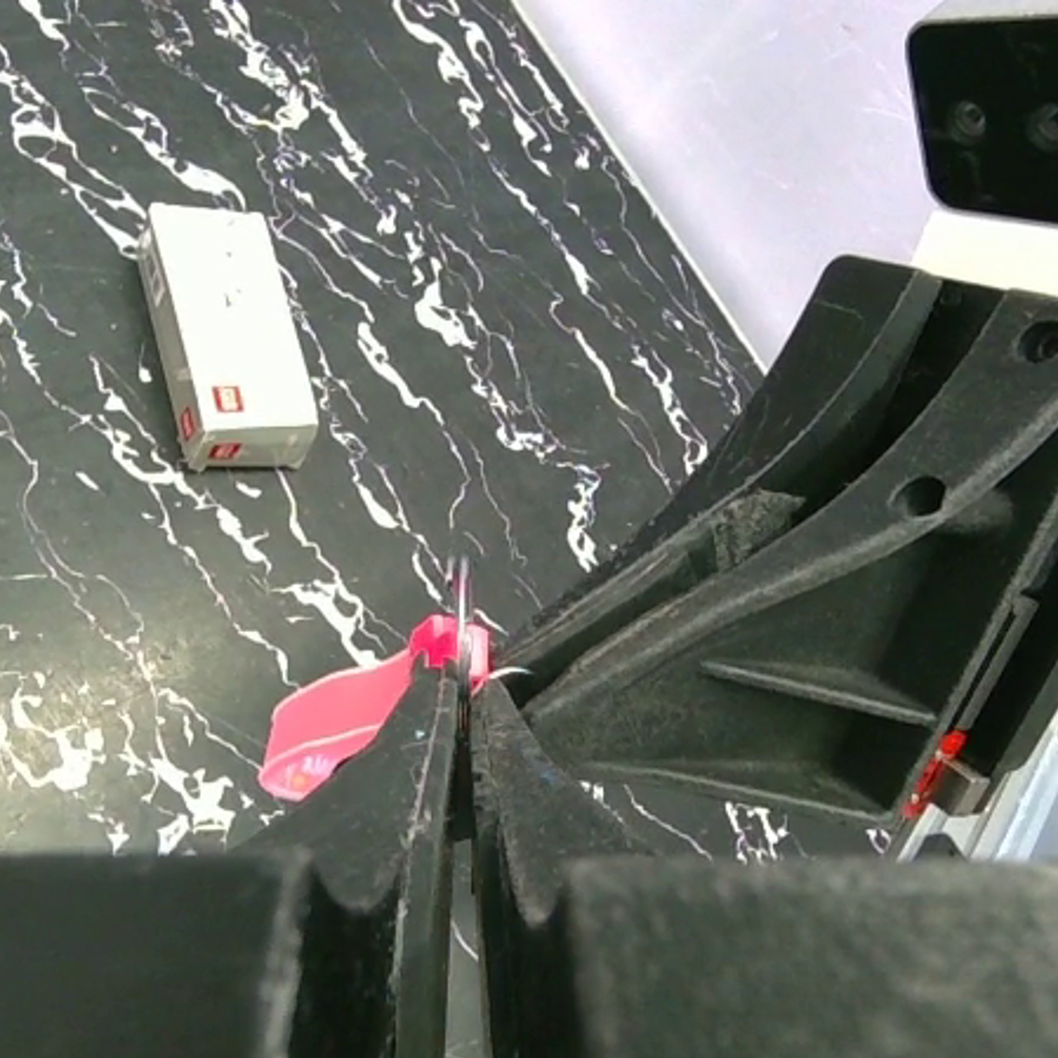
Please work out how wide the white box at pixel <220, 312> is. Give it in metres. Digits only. 0.060
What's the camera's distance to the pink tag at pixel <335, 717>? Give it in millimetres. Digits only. 200
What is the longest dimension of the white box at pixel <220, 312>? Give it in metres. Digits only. 0.119
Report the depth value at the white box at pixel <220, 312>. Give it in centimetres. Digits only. 40.1
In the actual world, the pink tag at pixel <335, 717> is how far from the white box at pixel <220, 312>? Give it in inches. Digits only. 10.2
